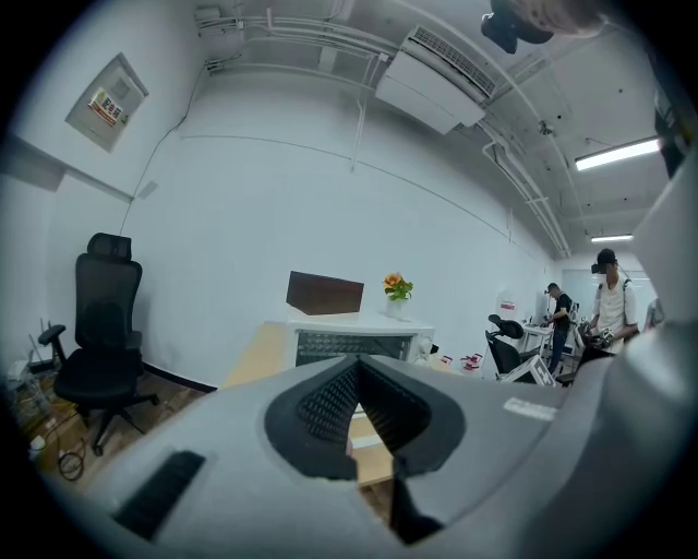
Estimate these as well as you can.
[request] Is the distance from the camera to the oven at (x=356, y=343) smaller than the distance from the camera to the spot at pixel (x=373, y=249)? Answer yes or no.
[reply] Yes.
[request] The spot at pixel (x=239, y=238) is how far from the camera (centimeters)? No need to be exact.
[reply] 102 centimeters.
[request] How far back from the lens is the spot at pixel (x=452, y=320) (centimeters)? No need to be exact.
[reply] 158 centimeters.
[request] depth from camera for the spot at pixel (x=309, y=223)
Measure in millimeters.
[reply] 1163 millimeters.
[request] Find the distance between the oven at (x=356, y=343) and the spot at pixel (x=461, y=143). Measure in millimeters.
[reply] 2764 millimeters.
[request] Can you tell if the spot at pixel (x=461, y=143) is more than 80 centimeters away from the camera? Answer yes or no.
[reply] Yes.
